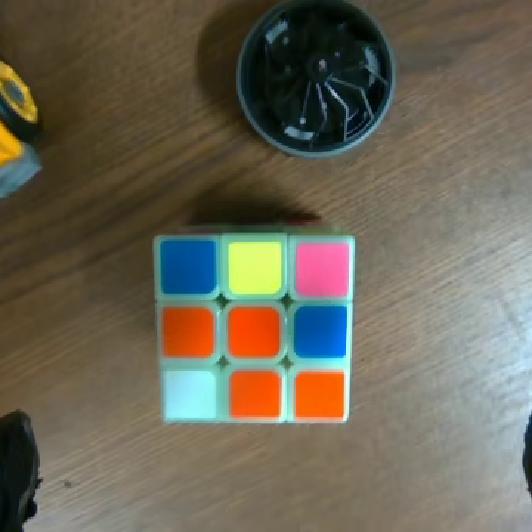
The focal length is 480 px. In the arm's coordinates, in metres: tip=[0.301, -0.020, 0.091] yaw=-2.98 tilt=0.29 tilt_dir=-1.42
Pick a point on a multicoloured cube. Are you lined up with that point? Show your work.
Multicoloured cube: at (253, 287)
Where the gripper would land: (267, 364)
Error right in the picture: about -0.004 m
Error up in the picture: about 0.023 m
Picture right, in the arm's axes = (cos(yaw), sin(yaw)) = (cos(-2.98), sin(-2.98)) = (-0.987, -0.161)
Picture up, in the arm's axes = (-sin(yaw), cos(yaw)) = (0.161, -0.987)
Move = error right * picture right + error up * picture up = -0.004 * (-0.987, -0.161) + 0.023 * (0.161, -0.987) = (0.008, -0.022) m
Target = tip + move = (0.301, -0.020) + (0.008, -0.022) = (0.309, -0.042) m
Distance to move = sqrt(0.008^2 + (-0.022)^2) = 0.023 m
Lined up (within 0.02 m)? 0.023 >= 0.02, so no
